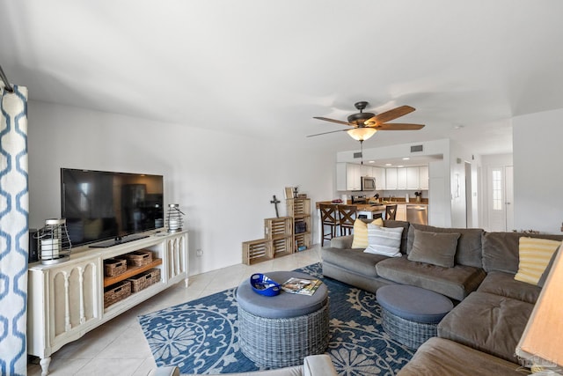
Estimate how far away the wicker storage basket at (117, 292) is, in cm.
250.6
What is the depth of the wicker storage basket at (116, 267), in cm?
250.2
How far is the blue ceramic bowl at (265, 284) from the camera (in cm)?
222.7
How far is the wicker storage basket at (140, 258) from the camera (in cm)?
285.4
